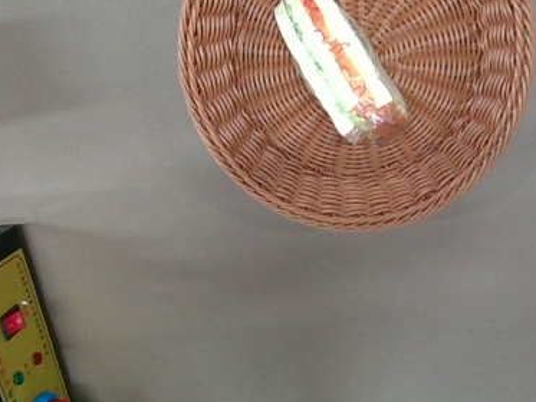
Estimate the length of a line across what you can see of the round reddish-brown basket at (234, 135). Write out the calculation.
True size: about 29.2 cm
Edges: (180, 61), (533, 61)
Size in the image = 533 - 180 = 353 px
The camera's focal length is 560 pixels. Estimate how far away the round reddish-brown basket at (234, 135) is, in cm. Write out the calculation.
Depth = focal length * true size / size in the image = 560 * 29.2 / 353 = 46.3 cm
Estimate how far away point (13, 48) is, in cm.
51.9
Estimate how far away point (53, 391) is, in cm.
62.8
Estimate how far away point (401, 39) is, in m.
0.49
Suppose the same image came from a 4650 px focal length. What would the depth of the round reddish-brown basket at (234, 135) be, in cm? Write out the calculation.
Depth = focal length * true size / size in the image = 4650 * 29.2 / 353 = 384.6 cm
